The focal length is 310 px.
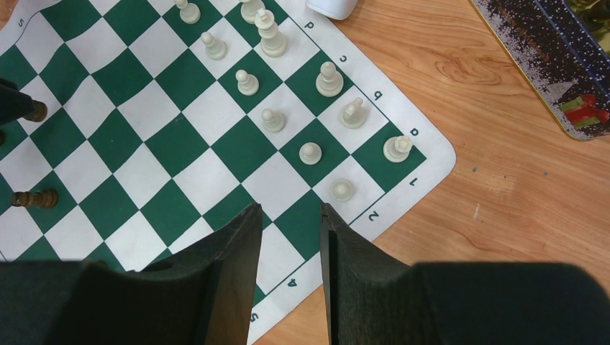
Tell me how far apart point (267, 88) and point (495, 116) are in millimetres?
164

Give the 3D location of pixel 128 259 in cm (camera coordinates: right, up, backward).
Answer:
(-13.2, -6.8, -23.3)

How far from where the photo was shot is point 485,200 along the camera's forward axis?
211mm

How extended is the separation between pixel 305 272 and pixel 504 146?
0.537 feet

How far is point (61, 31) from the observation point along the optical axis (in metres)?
0.26

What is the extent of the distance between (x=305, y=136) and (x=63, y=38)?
0.22 metres

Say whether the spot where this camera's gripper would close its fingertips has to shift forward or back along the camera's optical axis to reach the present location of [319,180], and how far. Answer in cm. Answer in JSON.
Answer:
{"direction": "forward", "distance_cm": 7.4}

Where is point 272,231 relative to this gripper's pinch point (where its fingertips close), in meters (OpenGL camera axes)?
(-0.016, -0.025, -0.074)

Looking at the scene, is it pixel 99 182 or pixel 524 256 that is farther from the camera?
pixel 99 182

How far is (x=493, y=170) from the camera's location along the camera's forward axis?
21.2cm

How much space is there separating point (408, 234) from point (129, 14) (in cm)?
27.8

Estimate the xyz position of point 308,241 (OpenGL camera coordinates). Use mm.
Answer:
(5, -50, -220)

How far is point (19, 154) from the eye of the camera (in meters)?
0.25

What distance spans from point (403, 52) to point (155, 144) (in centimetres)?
20.0

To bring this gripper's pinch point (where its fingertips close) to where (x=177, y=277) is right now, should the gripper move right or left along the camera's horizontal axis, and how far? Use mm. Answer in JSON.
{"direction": "left", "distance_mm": 17}

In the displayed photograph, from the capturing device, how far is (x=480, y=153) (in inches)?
8.43

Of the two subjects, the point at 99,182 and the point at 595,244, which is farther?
the point at 99,182

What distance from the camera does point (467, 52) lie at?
0.22m

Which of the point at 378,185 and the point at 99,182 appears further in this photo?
the point at 99,182

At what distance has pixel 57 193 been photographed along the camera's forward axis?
0.803 feet

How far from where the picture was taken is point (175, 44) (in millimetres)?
245

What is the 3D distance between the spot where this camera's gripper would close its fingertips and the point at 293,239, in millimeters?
78

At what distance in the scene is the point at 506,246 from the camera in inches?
8.14

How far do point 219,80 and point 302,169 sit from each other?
95mm

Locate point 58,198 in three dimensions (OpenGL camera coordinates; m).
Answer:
(-0.194, -0.022, -0.245)
